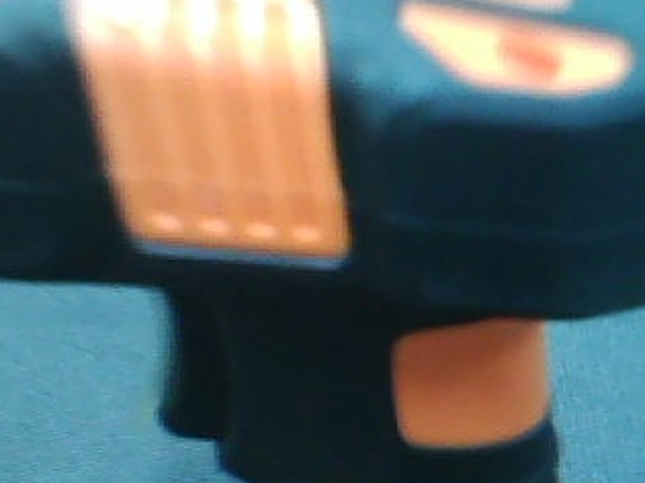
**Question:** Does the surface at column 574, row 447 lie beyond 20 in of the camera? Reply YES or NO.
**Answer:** NO

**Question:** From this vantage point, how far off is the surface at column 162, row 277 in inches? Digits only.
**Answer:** 4.2

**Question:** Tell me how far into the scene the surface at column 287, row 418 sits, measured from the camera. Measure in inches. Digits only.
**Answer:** 5.1

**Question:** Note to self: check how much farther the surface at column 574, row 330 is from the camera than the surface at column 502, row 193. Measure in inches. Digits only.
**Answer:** 8.8

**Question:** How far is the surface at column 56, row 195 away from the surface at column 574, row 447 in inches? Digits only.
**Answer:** 8.3

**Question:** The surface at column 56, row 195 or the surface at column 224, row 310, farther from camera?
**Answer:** surface at column 224, row 310

